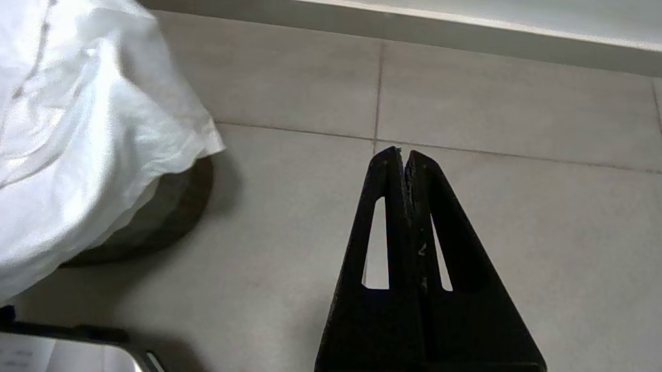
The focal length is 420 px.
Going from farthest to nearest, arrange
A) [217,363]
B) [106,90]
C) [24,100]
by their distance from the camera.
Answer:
[217,363]
[24,100]
[106,90]

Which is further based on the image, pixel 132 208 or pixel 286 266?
pixel 286 266

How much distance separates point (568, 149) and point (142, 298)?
81.8 cm

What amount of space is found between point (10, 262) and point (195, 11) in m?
0.648

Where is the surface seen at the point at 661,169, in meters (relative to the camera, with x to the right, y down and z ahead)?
(0.669, -0.033, 0.795)

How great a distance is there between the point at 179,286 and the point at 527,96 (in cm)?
75.0

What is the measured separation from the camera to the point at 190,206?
0.670 meters

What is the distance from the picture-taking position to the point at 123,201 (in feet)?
1.397

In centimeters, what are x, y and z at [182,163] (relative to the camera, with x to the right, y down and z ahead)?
(-14.8, -2.4, 44.1)

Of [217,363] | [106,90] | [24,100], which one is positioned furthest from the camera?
[217,363]

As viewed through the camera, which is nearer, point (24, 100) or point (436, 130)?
point (24, 100)

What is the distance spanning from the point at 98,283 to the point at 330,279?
0.369 metres

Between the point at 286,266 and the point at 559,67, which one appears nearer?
the point at 286,266

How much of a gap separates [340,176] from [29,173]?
0.472 m

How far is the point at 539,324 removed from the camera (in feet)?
2.291

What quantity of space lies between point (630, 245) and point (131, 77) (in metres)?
0.844

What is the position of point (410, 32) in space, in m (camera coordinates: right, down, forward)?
(0.165, -0.317, 0.851)

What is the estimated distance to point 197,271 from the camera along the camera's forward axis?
72.1 centimetres

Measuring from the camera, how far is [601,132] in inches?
32.23

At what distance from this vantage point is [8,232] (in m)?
0.390

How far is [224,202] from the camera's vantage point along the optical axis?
0.760 m

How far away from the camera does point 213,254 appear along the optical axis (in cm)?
72.9

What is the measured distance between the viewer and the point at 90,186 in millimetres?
382
